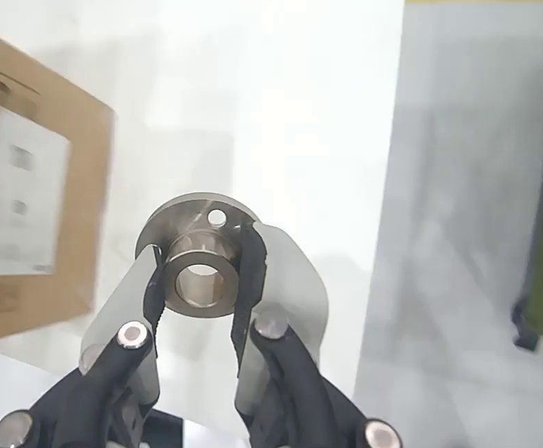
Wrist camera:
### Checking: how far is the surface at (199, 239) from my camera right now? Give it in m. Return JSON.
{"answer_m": 0.125}

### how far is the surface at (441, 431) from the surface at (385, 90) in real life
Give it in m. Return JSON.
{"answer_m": 0.864}

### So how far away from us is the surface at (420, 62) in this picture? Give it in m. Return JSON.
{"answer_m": 0.902}

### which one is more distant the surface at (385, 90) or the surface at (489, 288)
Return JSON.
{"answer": "surface at (489, 288)"}

